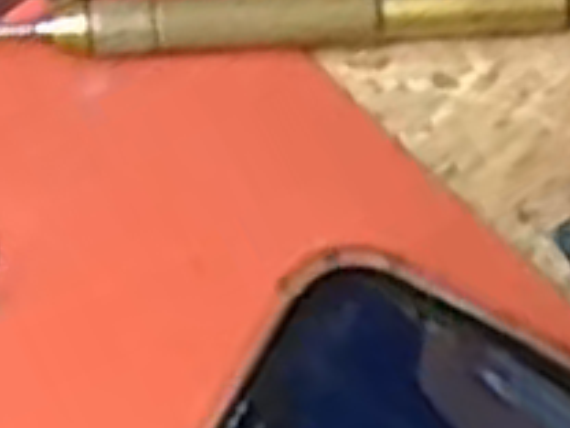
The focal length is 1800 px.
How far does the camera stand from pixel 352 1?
27.3 centimetres

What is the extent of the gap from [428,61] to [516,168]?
2.2 cm

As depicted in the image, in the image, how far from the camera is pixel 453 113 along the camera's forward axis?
11.02 inches

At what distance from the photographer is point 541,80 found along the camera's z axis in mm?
283

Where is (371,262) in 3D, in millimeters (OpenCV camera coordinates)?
(12, 7, 253)

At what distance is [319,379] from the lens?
25.0 cm

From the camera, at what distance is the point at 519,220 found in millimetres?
274

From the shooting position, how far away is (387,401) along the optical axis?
24.8 cm

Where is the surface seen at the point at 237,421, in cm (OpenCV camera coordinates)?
(-0.7, 2.8, 24.7)

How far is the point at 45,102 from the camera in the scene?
0.269 m

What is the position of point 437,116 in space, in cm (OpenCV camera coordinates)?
(2.3, -1.5, 27.9)

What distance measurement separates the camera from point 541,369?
0.251m

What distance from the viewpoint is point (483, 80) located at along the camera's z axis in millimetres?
282
